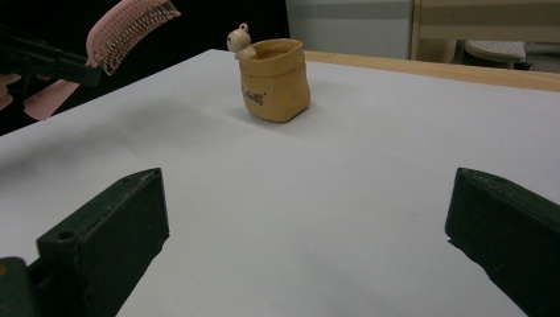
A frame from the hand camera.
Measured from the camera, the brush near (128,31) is 0.333 metres away.
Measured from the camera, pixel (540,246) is 0.066 metres away.
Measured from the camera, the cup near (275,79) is 0.306 metres away.
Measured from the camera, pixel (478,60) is 1.684 metres away.
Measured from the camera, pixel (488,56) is 1.572 metres away.
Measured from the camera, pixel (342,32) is 1.520 metres away.
